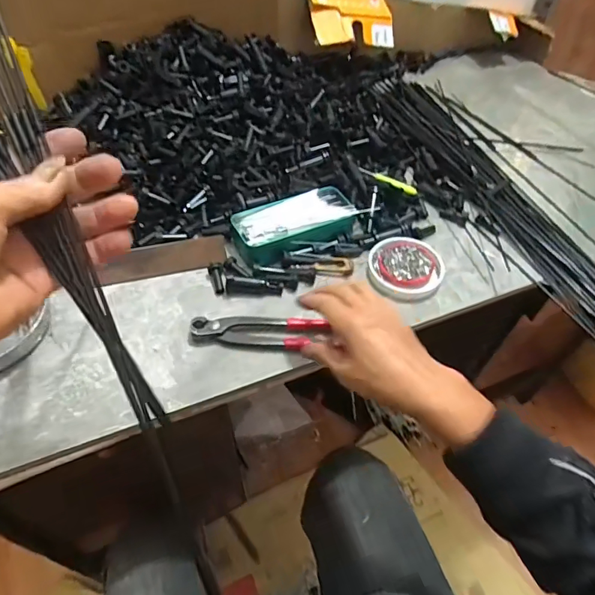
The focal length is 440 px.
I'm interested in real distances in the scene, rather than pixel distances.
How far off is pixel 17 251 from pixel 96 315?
0.174ft

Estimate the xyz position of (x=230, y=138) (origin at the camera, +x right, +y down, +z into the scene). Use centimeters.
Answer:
(-9.8, -23.2, 64.8)

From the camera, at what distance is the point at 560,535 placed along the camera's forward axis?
29.9 cm

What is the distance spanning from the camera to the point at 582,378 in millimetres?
1327

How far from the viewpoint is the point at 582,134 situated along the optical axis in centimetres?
79.5

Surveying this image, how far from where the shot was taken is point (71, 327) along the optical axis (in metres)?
0.48

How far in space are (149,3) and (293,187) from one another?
452 millimetres

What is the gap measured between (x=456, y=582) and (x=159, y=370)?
3.319ft

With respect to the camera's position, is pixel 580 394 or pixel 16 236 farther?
pixel 580 394

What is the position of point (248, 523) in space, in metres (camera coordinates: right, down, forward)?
(-0.114, 0.528, 1.036)

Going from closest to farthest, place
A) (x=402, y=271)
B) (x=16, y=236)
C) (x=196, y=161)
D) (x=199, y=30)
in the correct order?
(x=16, y=236), (x=402, y=271), (x=196, y=161), (x=199, y=30)

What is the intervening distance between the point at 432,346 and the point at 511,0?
2.721 feet

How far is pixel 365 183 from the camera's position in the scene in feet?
2.11

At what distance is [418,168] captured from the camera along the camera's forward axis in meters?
0.69

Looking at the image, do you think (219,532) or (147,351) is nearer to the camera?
(147,351)

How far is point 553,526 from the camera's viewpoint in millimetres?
302

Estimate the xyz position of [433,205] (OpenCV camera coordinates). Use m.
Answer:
(0.194, -0.131, 0.634)

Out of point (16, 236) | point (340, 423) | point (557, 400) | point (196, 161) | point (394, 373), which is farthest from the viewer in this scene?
point (557, 400)

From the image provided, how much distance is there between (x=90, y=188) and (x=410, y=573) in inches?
20.63

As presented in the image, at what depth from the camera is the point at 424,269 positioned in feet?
1.78

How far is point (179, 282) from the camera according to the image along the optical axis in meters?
0.54

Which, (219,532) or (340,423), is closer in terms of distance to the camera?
(219,532)

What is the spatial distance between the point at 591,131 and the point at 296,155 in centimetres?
53.8
